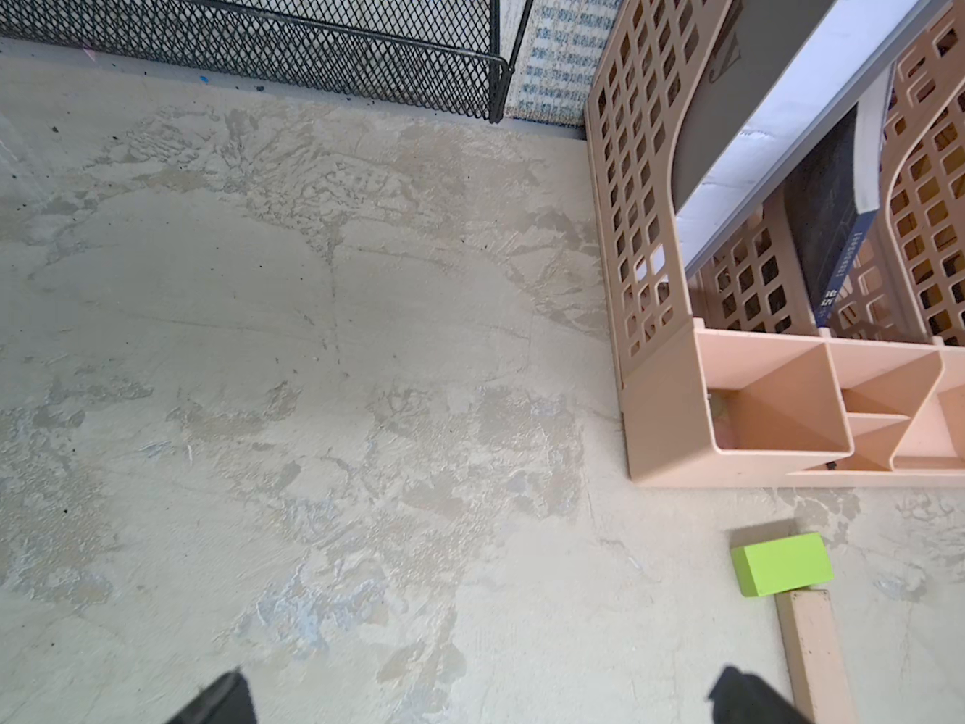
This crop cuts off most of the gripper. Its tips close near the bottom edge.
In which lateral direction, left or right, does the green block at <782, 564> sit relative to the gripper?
right
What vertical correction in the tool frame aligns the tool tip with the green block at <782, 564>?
down by 12.9 cm
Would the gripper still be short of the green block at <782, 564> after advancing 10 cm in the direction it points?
yes
